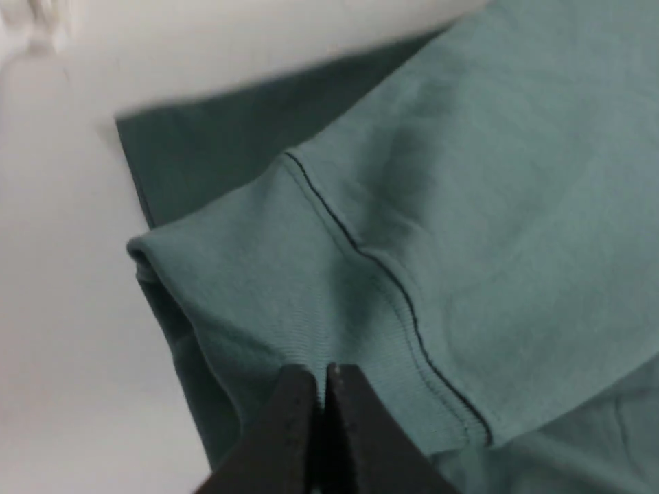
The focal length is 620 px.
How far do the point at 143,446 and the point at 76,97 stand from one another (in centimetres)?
17.6

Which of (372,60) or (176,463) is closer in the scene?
(176,463)

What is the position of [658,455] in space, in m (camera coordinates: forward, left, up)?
(0.274, -0.142, -0.090)

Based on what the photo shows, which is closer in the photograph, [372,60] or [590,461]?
[590,461]

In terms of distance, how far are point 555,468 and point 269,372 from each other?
176 millimetres

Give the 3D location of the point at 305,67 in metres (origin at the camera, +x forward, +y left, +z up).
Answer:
(0.325, 0.013, 0.094)

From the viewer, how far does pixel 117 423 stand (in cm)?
28.2

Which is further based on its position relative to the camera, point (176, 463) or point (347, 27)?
point (347, 27)

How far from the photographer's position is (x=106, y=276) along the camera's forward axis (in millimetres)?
294

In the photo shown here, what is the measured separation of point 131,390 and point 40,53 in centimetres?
17.5

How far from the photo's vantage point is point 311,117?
32.1 centimetres

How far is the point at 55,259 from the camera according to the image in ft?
0.964

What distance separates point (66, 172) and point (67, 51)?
0.065 metres

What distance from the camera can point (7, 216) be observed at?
0.296 m

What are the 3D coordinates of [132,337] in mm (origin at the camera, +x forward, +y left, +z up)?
(290, 93, -43)

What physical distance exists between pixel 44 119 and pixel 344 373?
10.25 inches

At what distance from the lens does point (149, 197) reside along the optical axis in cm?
30.5

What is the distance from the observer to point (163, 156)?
31.0cm

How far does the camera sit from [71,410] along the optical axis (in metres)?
0.281

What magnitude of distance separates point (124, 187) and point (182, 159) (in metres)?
0.032

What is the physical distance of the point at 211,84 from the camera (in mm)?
319
